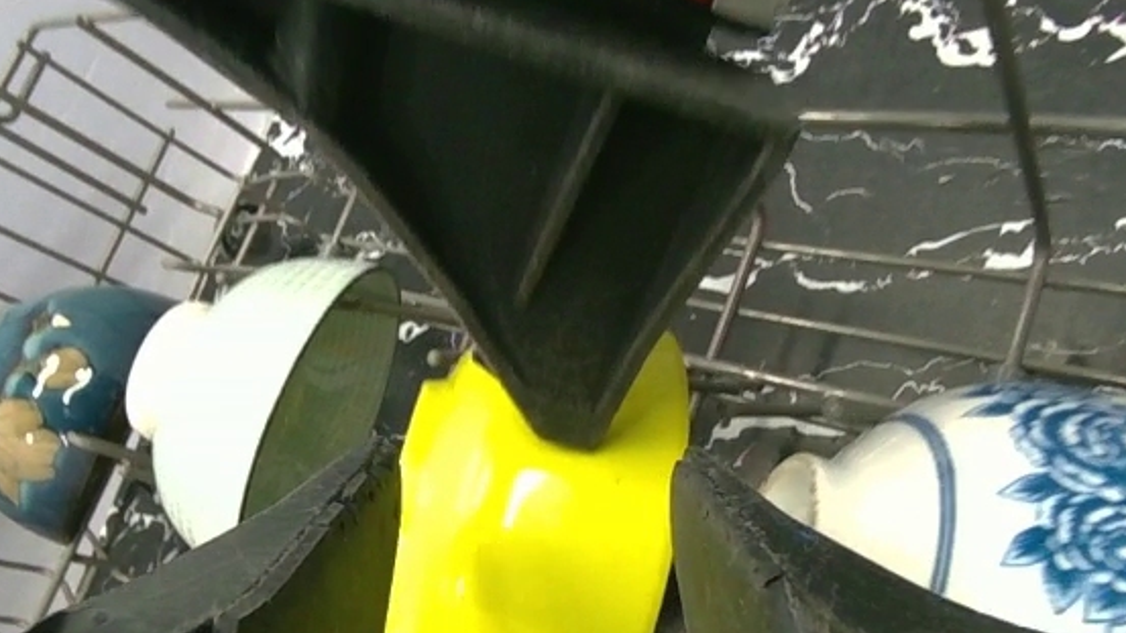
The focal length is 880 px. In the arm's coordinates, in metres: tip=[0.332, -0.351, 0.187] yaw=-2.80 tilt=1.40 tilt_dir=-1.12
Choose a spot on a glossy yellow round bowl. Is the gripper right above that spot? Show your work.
Glossy yellow round bowl: at (534, 520)
Spot straight below the gripper: (599, 499)
Gap right in the image: about -0.012 m
Gap up in the image: about -0.003 m
Image right, in the arm's axes = (cos(yaw), sin(yaw)) = (cos(-2.80), sin(-2.80)) = (-0.942, -0.335)
Image up, in the arm's axes = (-sin(yaw), cos(yaw)) = (0.335, -0.942)
Move = gap right * image right + gap up * image up = -0.012 * (-0.942, -0.335) + (-0.003) * (0.335, -0.942) = (0.010, 0.007) m
Goal = tip + move = (0.332, -0.351) + (0.010, 0.007) = (0.342, -0.344) m
Distance to move = sqrt(0.010^2 + 0.007^2) = 0.012 m
Lined up (within 0.02 m)? 0.012 < 0.02, so yes
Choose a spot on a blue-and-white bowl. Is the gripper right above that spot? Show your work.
Blue-and-white bowl: at (1074, 505)
Spot straight below the gripper: (599, 499)
Gap right in the image: about 0.076 m
Gap up in the image: about -0.015 m
Image right, in the arm's axes = (cos(yaw), sin(yaw)) = (cos(-2.80), sin(-2.80)) = (-0.942, -0.335)
Image up, in the arm's axes = (-sin(yaw), cos(yaw)) = (0.335, -0.942)
Move = gap right * image right + gap up * image up = 0.076 * (-0.942, -0.335) + (-0.015) * (0.335, -0.942) = (-0.077, -0.011) m
Goal = tip + move = (0.332, -0.351) + (-0.077, -0.011) = (0.255, -0.362) m
Distance to move = sqrt((-0.077)^2 + (-0.011)^2) = 0.078 m
Lined up (within 0.02 m)? 0.078 >= 0.02, so no
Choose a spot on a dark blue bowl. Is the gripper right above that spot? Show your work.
Dark blue bowl: at (37, 387)
Spot straight below the gripper: (599, 499)
Gap right in the image: about -0.268 m
Gap up in the image: about 0.100 m
Image right, in the arm's axes = (cos(yaw), sin(yaw)) = (cos(-2.80), sin(-2.80)) = (-0.942, -0.335)
Image up, in the arm's axes = (-sin(yaw), cos(yaw)) = (0.335, -0.942)
Move = gap right * image right + gap up * image up = -0.268 * (-0.942, -0.335) + 0.100 * (0.335, -0.942) = (0.286, -0.004) m
Goal = tip + move = (0.332, -0.351) + (0.286, -0.004) = (0.618, -0.355) m
Distance to move = sqrt(0.286^2 + (-0.004)^2) = 0.286 m
Lined up (within 0.02 m)? 0.286 >= 0.02, so no
